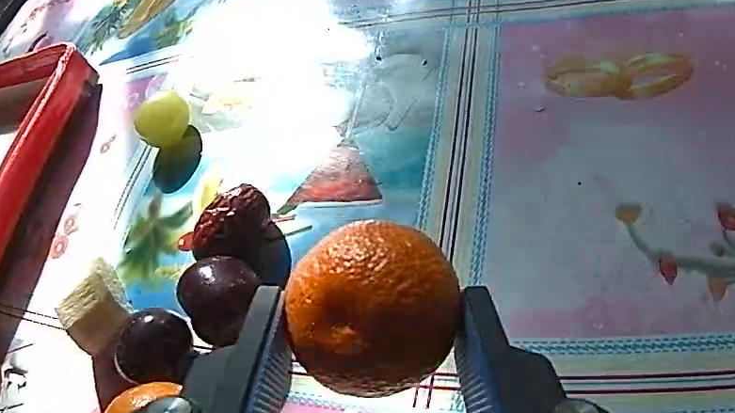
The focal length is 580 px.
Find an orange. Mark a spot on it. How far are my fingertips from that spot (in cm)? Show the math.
Where the fingertips would meet: at (372, 319), depth: about 12.9 cm
Orange: at (372, 302), depth: about 10.4 cm
Ahead = object depth - fingertip depth = 10.4 - 12.9 = -2.5 cm
Right of the fingertips: about 0.0 cm
Down from the fingertips: about -1.1 cm
Straight-line distance = sqrt(ahead^2 + right^2 + down^2) = sqrt((-2.5)^2 + 0.0^2 + (-1.1)^2) = 2.7 cm
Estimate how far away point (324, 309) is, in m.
0.11
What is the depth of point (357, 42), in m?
0.24
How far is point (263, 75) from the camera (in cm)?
25.2
